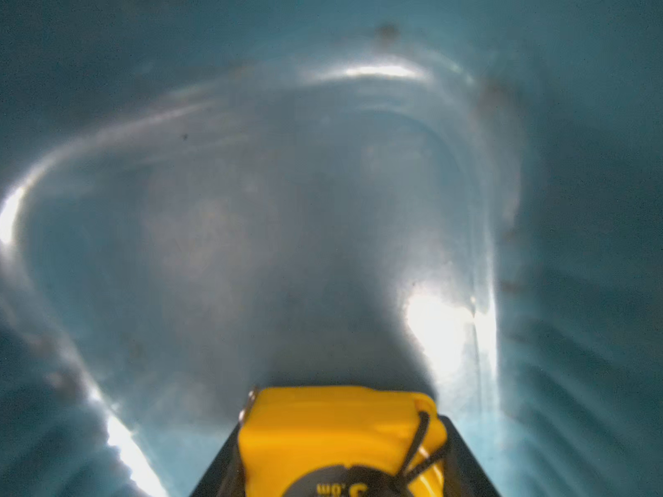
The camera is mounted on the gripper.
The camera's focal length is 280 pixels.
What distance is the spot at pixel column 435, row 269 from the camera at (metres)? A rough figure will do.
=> 0.08 m
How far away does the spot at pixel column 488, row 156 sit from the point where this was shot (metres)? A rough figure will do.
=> 0.07 m
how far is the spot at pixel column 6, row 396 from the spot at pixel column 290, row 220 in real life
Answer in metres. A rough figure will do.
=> 0.09 m
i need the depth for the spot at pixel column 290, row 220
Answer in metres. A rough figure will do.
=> 0.08 m
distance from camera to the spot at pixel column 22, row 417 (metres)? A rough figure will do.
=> 0.08 m
